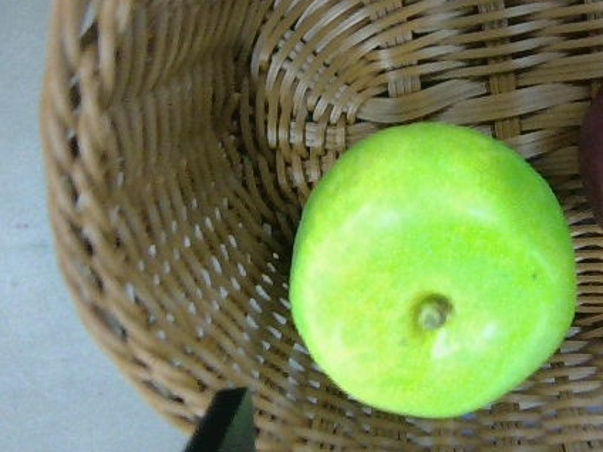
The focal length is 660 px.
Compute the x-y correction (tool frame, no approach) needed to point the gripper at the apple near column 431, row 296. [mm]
4 mm left, 20 mm up
